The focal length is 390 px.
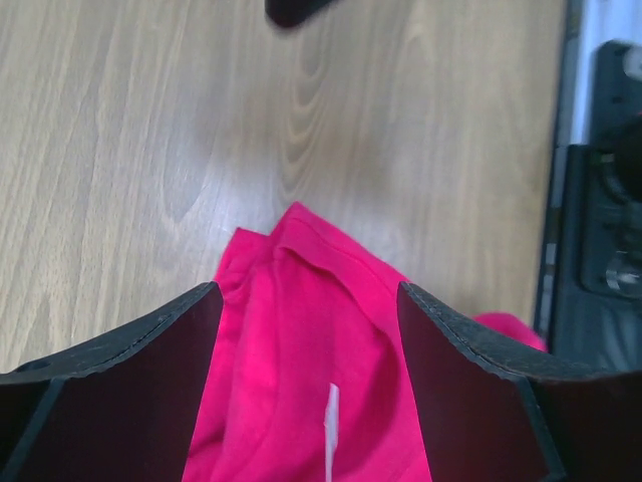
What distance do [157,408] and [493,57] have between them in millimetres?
323

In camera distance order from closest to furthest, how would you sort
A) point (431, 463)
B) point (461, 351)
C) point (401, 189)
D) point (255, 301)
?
point (461, 351)
point (431, 463)
point (255, 301)
point (401, 189)

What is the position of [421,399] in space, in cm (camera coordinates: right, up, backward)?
(2.9, -4.5, -11.5)

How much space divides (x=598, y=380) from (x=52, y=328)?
0.908ft

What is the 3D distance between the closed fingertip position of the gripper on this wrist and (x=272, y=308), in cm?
7.2

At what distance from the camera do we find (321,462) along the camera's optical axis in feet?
0.666

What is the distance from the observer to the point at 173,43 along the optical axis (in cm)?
26.3

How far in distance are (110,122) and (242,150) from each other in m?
0.086

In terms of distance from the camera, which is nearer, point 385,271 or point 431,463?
point 431,463

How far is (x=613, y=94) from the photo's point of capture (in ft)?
1.000

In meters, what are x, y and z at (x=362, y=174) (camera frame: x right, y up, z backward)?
(0.027, 0.050, -0.274)

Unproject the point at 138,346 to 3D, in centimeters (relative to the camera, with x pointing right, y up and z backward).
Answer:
(-4.0, -2.2, -8.5)

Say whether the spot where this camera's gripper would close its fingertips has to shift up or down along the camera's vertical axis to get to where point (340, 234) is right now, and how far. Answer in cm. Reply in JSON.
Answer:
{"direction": "up", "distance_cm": 2.4}

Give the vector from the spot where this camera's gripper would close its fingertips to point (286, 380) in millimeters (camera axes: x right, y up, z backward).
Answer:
(-14, -54, -59)

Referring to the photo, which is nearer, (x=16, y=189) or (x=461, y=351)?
(x=461, y=351)

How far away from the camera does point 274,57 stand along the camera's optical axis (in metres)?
0.272

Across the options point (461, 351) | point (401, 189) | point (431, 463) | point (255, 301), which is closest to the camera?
point (461, 351)

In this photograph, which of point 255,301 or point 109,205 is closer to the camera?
point 255,301

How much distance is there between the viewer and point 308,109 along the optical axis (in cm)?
27.2

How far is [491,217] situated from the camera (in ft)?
0.936

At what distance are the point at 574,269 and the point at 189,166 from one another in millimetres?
285

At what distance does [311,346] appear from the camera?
0.207m

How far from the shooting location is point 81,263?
9.51 inches

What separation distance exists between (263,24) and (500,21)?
183 millimetres

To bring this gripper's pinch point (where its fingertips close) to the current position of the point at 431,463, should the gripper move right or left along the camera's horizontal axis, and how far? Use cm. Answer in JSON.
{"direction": "right", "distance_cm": 3.5}

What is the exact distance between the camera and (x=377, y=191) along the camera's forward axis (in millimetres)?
274

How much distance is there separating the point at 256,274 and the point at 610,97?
12.06 inches
